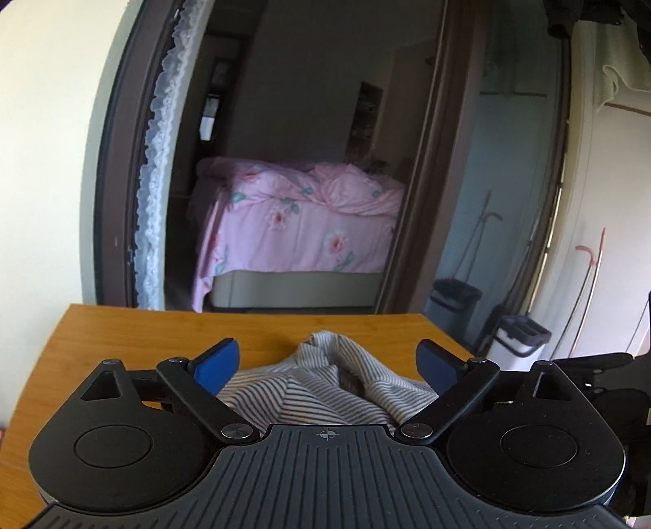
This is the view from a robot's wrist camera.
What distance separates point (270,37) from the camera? Around 249.8 cm.
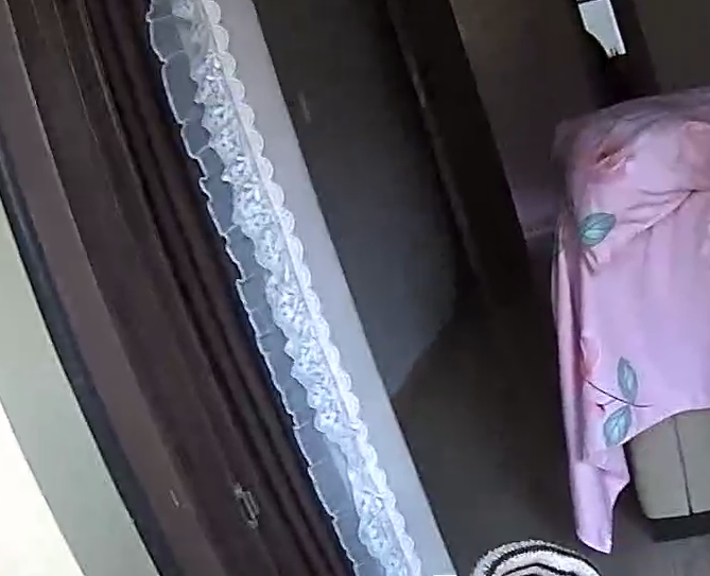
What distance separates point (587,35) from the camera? Around 429.0 cm.
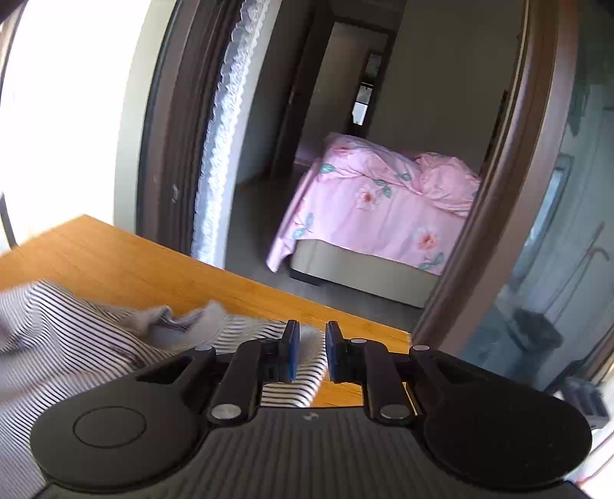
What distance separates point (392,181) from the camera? Around 103.9 cm.
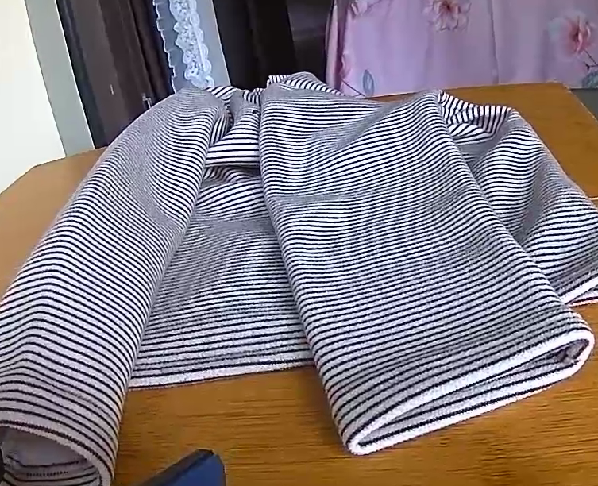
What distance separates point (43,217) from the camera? Around 47.5 cm.
